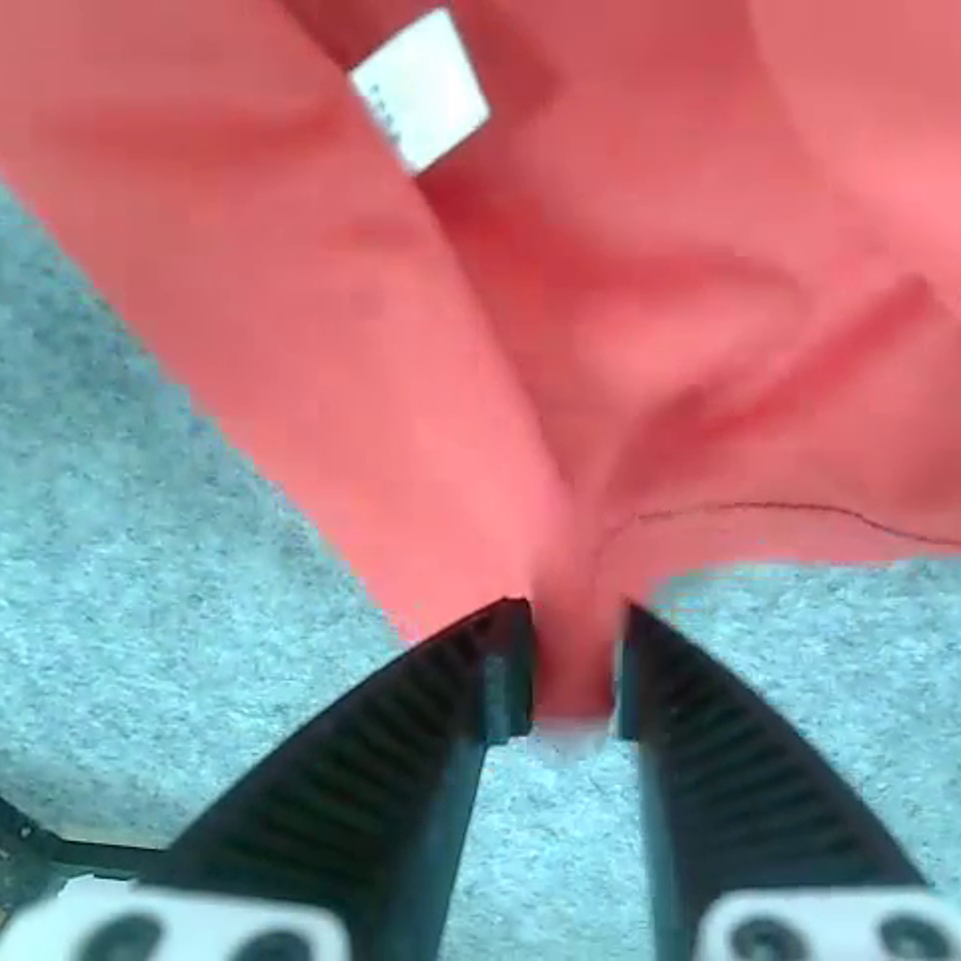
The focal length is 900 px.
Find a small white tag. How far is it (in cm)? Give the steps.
Pixel: (417, 85)
Edges: (379, 123), (469, 63)
Size in pixels = √((469 − 379)² + (123 − 63)²) = 108 px
Physical size ≈ 1.4 cm
Distance from the camera = focal length × physical size / size in pixels = 900 × 1.4 / 108 = 11.7 cm
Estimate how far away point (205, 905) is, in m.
0.07
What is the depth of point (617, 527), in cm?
15.3
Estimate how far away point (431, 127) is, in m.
0.12
